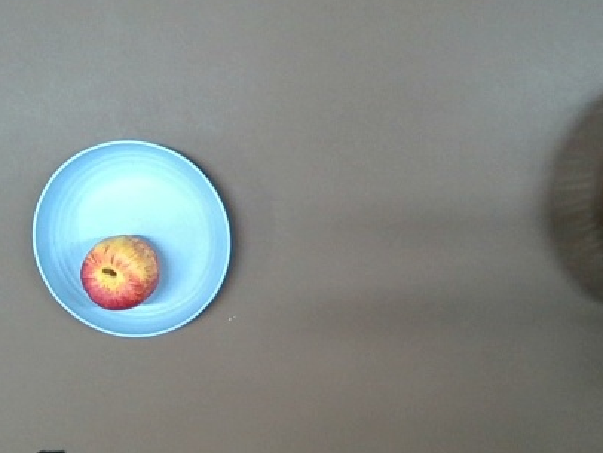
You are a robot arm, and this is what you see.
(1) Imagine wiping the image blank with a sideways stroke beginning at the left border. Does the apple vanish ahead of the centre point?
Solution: yes
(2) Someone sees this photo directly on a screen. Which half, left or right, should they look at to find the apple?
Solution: left
